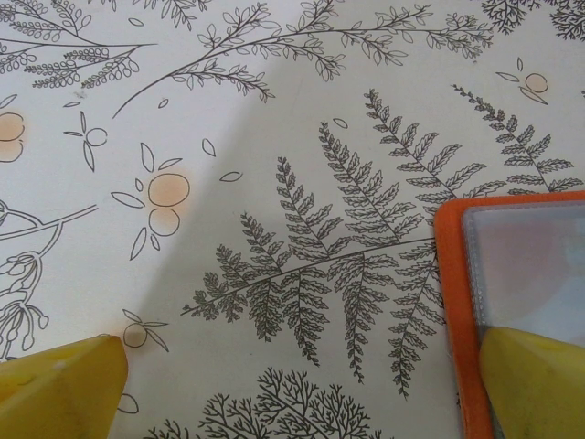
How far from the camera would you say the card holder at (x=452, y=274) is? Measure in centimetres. 10.2 centimetres
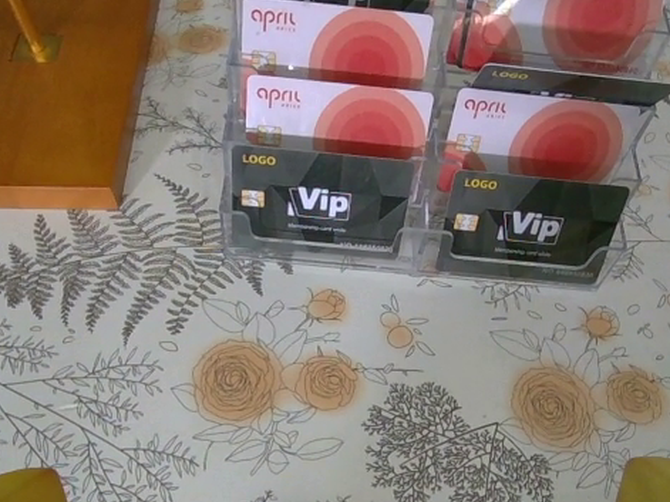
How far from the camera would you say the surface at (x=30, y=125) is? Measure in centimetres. 30.1 centimetres
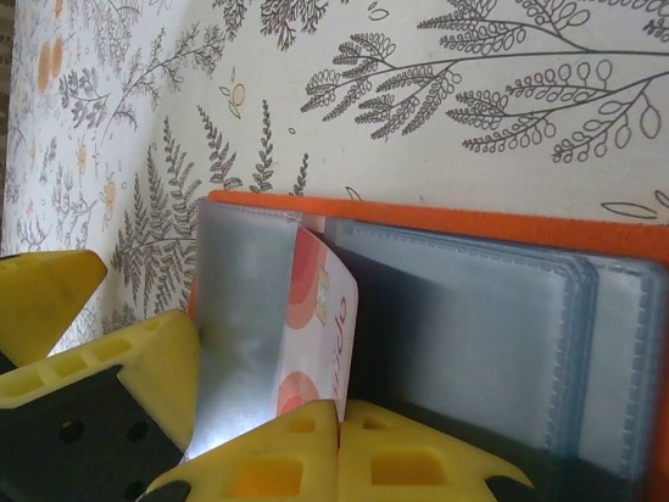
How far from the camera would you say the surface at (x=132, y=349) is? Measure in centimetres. 13.4 centimetres
